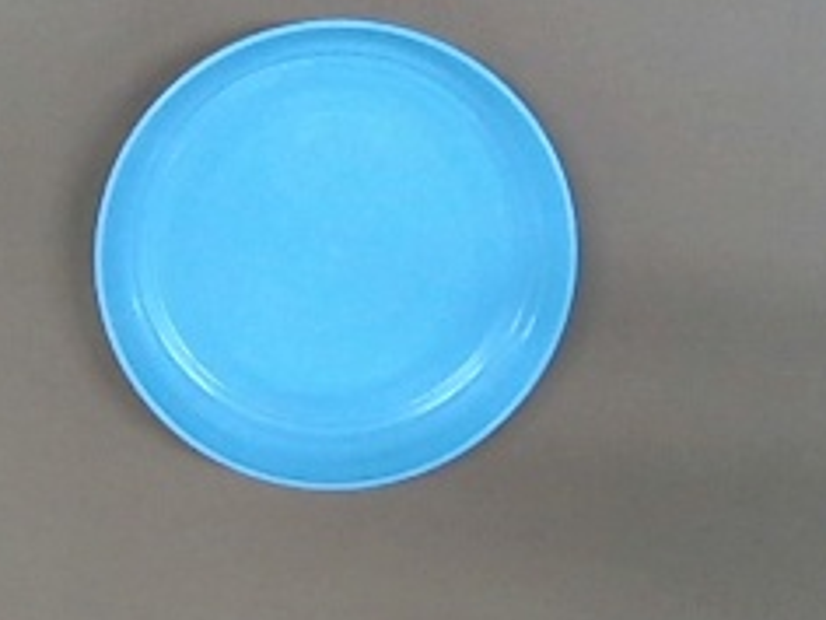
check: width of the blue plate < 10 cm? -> no
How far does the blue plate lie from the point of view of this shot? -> 56.8 cm
